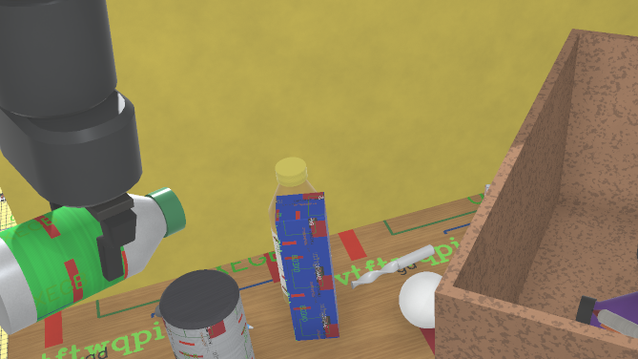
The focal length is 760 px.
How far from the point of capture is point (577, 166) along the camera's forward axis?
87.4cm

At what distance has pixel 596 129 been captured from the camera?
32.87 inches

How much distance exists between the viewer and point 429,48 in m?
1.095

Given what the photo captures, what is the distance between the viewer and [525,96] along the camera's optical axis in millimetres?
1199

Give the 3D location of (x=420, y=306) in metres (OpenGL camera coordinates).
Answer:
(0.099, -0.123, -0.745)

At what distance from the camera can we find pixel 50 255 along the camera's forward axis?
1.383 feet

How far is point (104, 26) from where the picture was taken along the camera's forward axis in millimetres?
373

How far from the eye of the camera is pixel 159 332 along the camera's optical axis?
0.809 meters

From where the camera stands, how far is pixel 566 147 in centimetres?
86.5

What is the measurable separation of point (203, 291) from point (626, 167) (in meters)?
0.482

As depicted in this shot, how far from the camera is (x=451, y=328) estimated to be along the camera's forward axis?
0.534 m

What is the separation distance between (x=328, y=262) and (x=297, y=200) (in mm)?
66

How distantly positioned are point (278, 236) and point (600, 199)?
1.345 ft

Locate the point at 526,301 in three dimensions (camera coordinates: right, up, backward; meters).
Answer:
(0.215, -0.126, -0.791)

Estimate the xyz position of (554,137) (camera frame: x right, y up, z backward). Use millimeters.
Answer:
(240, 42, -781)
